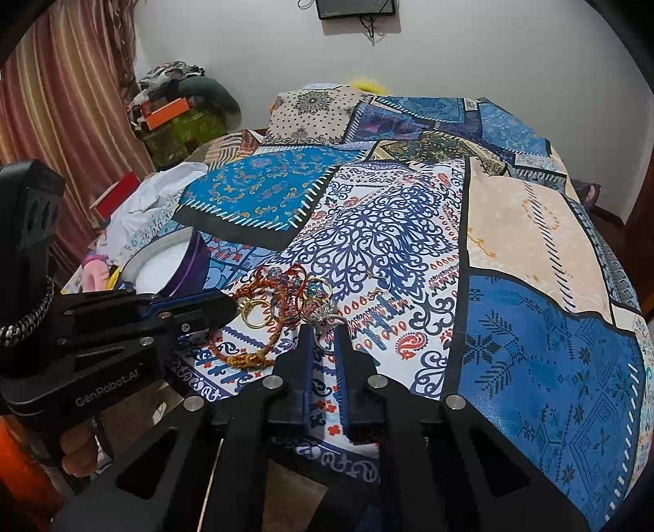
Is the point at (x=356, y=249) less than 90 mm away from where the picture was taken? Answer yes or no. no
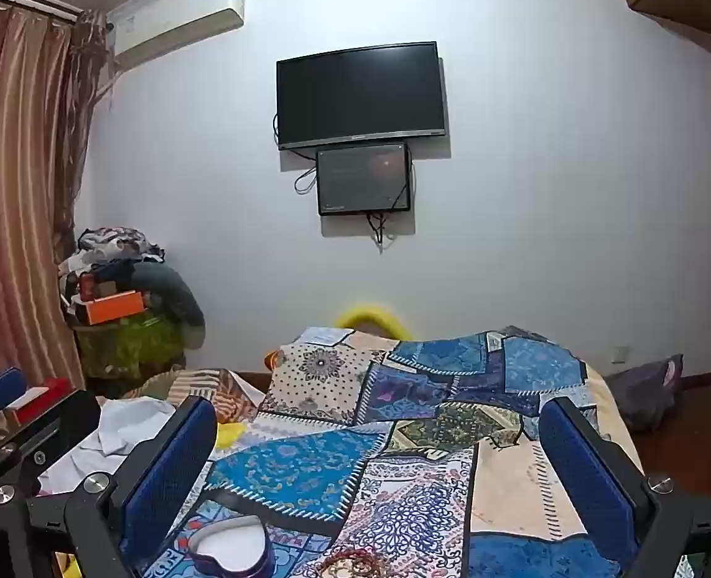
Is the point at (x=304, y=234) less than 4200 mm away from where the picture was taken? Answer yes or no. yes
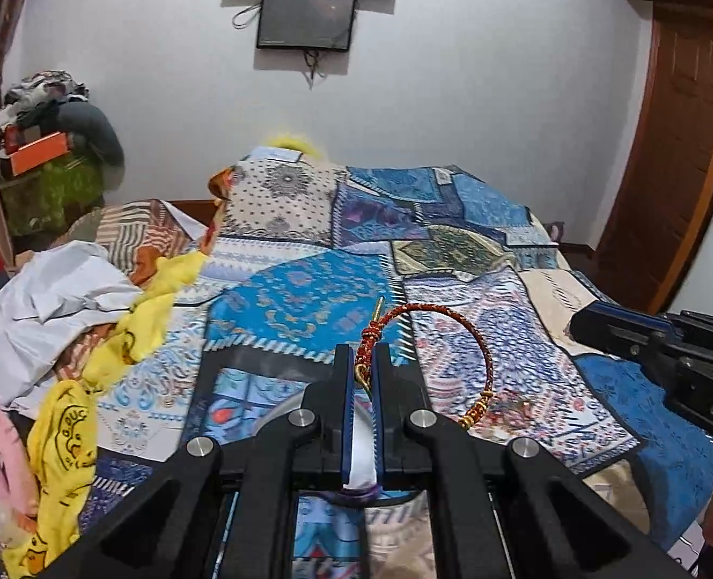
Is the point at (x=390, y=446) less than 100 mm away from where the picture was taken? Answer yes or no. yes
